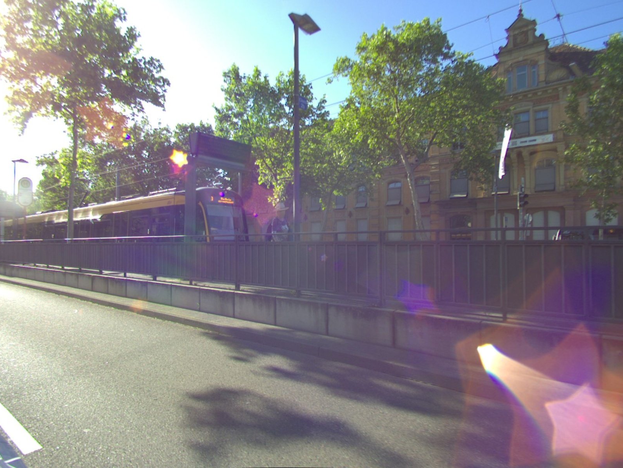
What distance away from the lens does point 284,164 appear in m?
22.2

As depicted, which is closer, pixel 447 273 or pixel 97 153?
pixel 447 273

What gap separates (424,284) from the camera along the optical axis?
15.4 feet

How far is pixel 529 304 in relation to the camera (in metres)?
4.03

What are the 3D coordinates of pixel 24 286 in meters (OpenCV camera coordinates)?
(-10.11, 1.78, 13.13)

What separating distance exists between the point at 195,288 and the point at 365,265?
3.83 meters

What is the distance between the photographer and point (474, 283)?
14.3ft

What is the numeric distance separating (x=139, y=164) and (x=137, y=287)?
4728 centimetres

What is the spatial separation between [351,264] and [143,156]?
6218 centimetres

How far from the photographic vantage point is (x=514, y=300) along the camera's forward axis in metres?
4.10

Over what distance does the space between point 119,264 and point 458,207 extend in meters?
33.6

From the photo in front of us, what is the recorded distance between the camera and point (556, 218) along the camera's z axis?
33077 millimetres

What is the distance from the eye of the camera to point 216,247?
7.11 meters

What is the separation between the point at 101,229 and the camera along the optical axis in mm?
23601

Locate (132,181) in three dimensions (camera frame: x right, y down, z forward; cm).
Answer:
(-2630, -745, 5549)

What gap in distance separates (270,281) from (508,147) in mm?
33425

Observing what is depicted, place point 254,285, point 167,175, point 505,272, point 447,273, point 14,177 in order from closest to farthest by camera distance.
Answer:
point 505,272, point 447,273, point 254,285, point 14,177, point 167,175

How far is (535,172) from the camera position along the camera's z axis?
33.8 metres

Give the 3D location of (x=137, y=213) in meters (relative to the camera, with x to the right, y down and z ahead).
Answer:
(-7.63, -0.87, 16.55)

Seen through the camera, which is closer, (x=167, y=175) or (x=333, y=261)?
(x=333, y=261)

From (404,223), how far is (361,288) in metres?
39.1

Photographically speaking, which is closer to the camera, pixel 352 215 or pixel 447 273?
pixel 447 273

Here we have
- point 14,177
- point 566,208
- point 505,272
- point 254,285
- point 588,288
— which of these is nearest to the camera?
point 588,288
